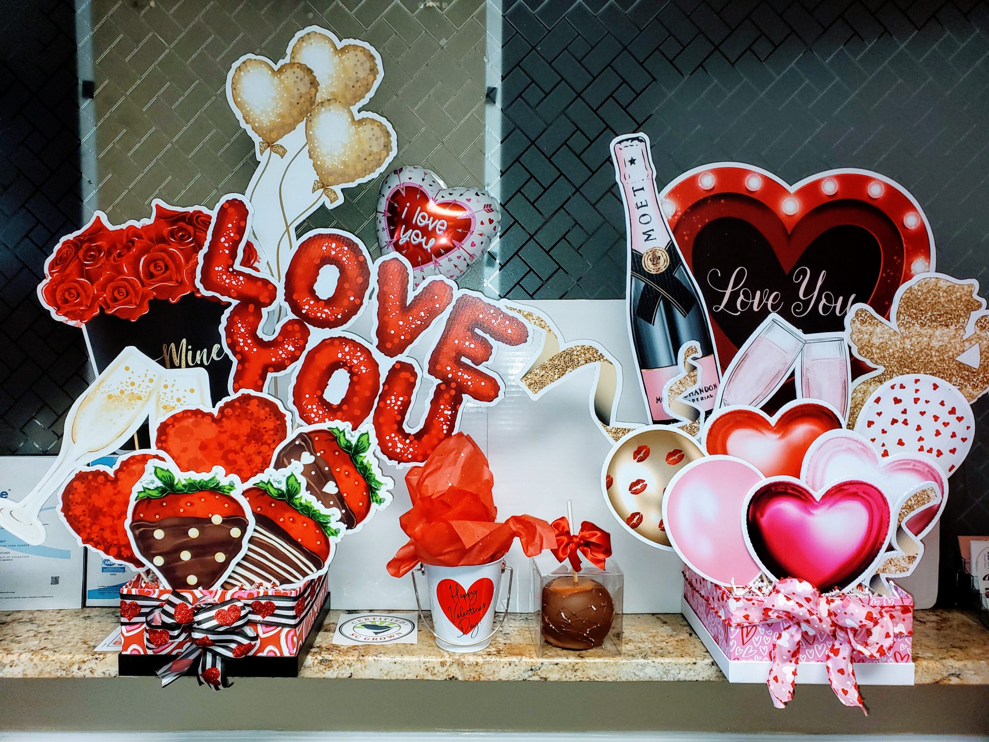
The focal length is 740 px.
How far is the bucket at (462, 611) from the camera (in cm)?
95.1
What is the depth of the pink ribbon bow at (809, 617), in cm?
81.7
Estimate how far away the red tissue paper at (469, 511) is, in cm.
93.9
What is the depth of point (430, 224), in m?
0.970
